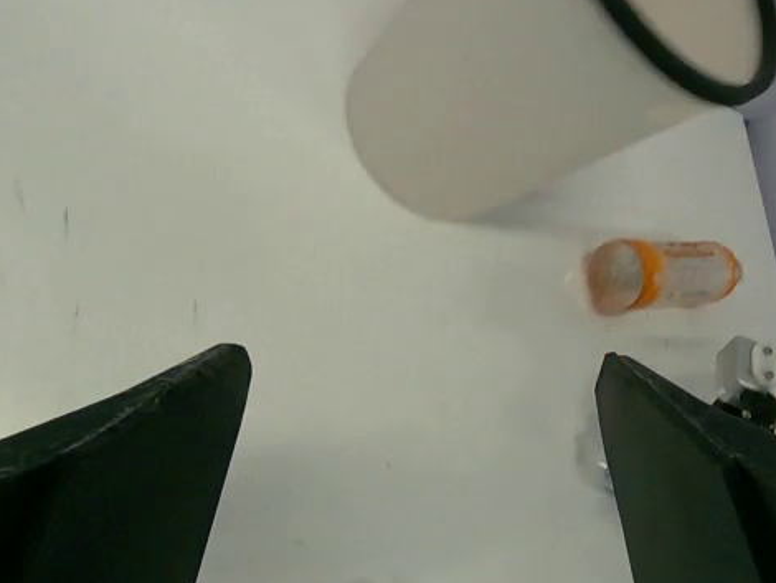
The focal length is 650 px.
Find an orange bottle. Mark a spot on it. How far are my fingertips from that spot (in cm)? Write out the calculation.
Where the fingertips would meet: at (419, 364), depth ≈ 14.9 cm
Orange bottle: at (661, 273), depth ≈ 57.3 cm
Ahead = object depth - fingertip depth = 57.3 - 14.9 = 42.4 cm
Right of the fingertips ≈ 19.7 cm
Down from the fingertips ≈ -3.3 cm
Total distance = √(ahead² + right² + down²) = √(42.4² + 19.7² + (-3.3)²) = 46.9 cm
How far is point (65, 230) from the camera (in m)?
0.361
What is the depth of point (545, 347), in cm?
55.6
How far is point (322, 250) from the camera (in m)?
0.454
